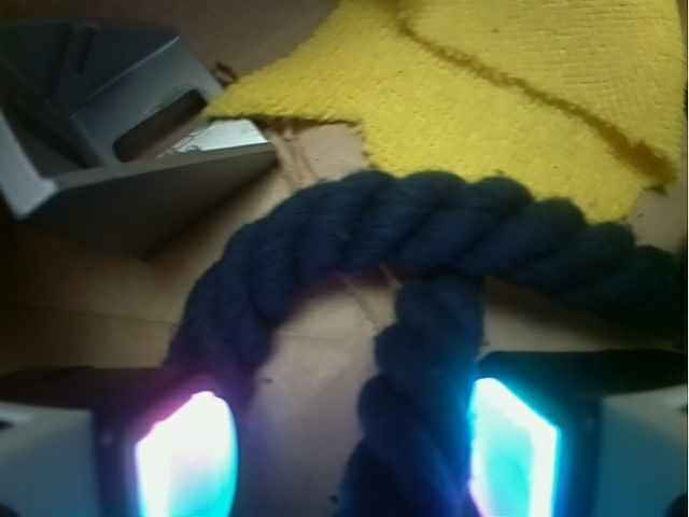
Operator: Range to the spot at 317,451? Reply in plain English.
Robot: I'd estimate 5.9 cm.
